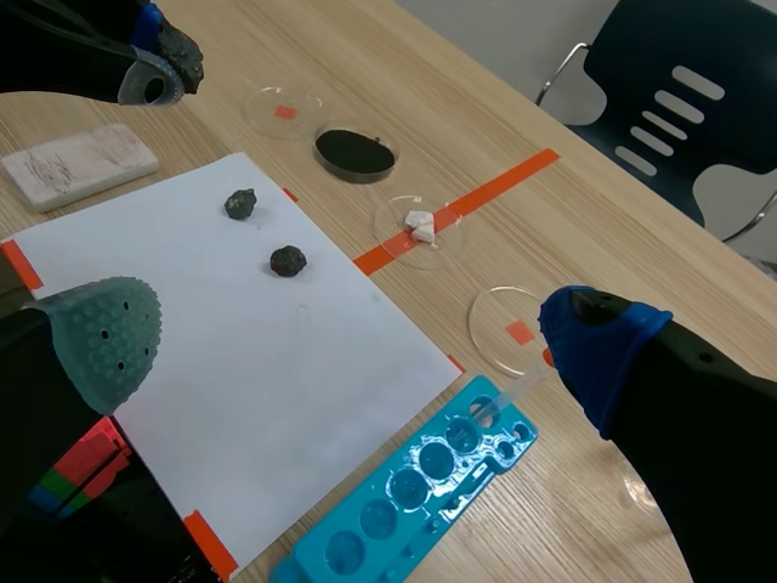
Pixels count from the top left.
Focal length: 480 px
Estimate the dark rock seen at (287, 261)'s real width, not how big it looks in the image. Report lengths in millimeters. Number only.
24
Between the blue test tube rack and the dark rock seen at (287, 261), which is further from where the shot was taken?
dark rock
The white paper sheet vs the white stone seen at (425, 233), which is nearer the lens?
white paper sheet
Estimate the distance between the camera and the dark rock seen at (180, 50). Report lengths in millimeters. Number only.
227
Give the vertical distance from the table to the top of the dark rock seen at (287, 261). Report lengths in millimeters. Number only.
18
